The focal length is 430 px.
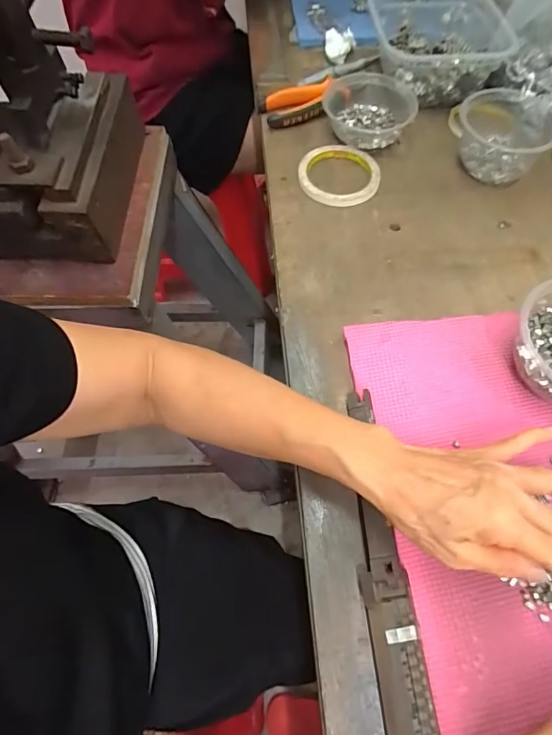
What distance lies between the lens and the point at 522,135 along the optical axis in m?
0.538

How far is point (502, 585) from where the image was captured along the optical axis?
0.981 ft

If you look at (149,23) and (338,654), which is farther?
(149,23)

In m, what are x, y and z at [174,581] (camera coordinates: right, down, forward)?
(-0.108, 0.234, 0.487)

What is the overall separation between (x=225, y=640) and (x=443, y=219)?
528mm

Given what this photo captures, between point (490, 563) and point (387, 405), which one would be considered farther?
point (387, 405)

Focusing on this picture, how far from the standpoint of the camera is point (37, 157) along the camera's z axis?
0.456 meters

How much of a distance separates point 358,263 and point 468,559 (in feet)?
0.994

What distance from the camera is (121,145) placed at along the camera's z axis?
1.787ft

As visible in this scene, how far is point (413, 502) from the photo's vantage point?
0.269 meters

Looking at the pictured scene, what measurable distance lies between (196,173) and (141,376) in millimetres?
743

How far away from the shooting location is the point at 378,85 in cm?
54.4

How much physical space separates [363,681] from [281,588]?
0.795ft

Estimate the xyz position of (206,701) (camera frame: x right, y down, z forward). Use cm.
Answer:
(-7.1, 35.6, 47.1)

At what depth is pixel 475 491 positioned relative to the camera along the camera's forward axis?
25.8cm

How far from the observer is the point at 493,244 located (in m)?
0.455

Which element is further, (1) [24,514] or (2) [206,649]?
(2) [206,649]

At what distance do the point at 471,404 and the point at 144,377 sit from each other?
272mm

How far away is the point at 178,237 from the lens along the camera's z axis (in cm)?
79.5

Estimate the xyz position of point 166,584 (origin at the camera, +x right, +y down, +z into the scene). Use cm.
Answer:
(-11.6, 23.4, 48.2)

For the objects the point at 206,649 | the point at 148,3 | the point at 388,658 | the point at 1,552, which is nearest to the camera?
the point at 1,552

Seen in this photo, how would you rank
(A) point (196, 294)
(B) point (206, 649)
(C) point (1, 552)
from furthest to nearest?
(A) point (196, 294) > (B) point (206, 649) > (C) point (1, 552)

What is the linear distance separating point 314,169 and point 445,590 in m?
0.464
